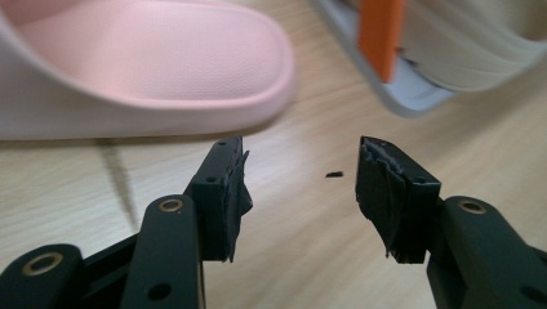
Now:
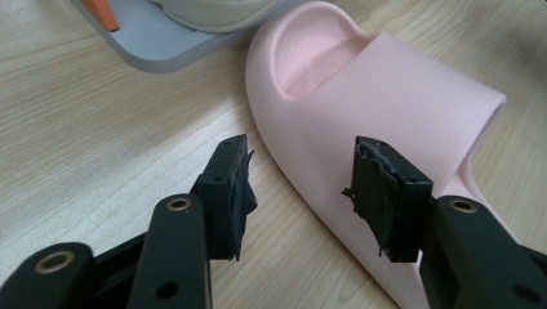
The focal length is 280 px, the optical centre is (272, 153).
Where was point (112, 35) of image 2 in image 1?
[385, 86]
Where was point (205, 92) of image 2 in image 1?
[439, 138]
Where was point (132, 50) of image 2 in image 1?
[398, 100]
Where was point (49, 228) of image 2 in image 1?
[350, 229]
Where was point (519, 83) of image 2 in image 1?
out of view
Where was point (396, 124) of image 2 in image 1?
out of view
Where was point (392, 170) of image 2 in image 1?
on the gripper
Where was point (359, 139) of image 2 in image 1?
on the gripper
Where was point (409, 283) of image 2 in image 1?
out of view
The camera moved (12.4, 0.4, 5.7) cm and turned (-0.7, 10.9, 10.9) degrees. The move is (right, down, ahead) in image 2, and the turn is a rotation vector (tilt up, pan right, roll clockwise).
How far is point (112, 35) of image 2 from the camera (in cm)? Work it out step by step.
Match in image 1: (385, 86)
Lens distortion: small
With the camera's turn undone = (385, 86) rotated by (0.7, -10.9, -10.9) degrees = (313, 72)
Disparity in x = 313 - 112 = 201 px
Pixels from centre = 313 - 272 = 41 px
Depth = (focal length * move right - pixels from centre * move ahead) / disparity = (280 * 12.4 - 41 * 5.7) / 201 = (3472 - 233.7) / 201 = 3238.3 / 201 = 16.1 cm
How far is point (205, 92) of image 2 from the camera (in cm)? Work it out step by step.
Match in image 1: (439, 138)
Lens distortion: small
With the camera's turn undone = (439, 138) rotated by (0.7, -10.9, -10.9) degrees = (368, 112)
Disparity in x = 368 - 205 = 163 px
Pixels from centre = 368 - 272 = 96 px
Depth = (focal length * move right - pixels from centre * move ahead) / disparity = (280 * 12.4 - 96 * 5.7) / 163 = (3472 - 547.2) / 163 = 2924.8 / 163 = 17.9 cm
